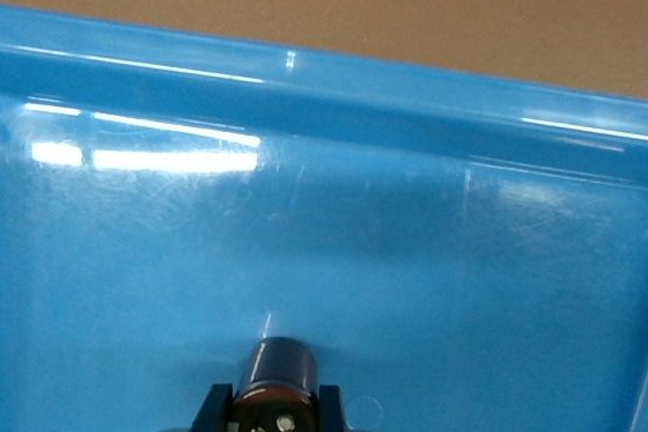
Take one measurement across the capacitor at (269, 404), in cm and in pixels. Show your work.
Real size ≈ 2.7 cm
Edges: (233, 404), (318, 404)
Size in the image = 318 - 233 = 85 px
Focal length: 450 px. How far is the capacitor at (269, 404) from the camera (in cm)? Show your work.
Distance from the camera = focal length · real size / size in the image = 450 · 2.7 / 85 = 14.3 cm
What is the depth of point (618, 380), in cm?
18.7
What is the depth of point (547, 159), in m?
0.164
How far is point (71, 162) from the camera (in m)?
0.173
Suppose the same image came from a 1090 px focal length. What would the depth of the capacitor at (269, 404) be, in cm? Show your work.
Distance from the camera = focal length · real size / size in the image = 1090 · 2.7 / 85 = 34.6 cm
